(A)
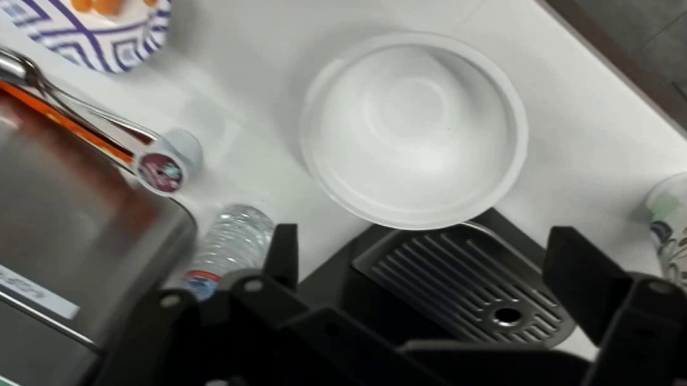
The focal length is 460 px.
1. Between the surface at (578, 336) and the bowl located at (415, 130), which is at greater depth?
the surface at (578, 336)
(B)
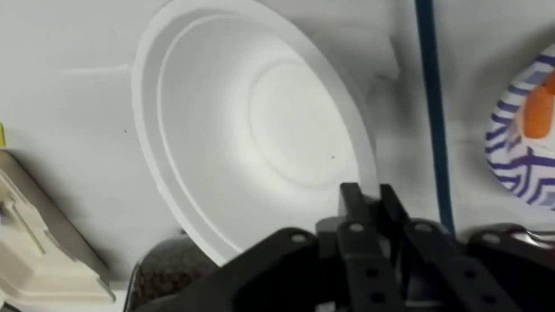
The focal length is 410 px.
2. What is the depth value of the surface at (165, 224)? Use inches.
approximately 16.1 inches
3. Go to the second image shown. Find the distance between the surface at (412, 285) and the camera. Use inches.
approximately 4.7 inches
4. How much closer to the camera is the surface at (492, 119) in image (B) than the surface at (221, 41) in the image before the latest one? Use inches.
4.7 inches
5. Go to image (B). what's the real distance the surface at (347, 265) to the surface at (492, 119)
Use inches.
approximately 7.1 inches
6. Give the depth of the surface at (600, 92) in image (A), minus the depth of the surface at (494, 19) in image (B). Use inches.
3.8 inches
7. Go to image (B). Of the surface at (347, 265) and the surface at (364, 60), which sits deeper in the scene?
the surface at (364, 60)
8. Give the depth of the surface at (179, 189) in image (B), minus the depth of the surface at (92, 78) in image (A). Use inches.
-6.1 inches
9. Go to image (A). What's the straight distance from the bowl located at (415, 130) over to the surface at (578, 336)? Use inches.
approximately 11.5 inches
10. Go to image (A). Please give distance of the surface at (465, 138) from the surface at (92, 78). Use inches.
approximately 12.6 inches
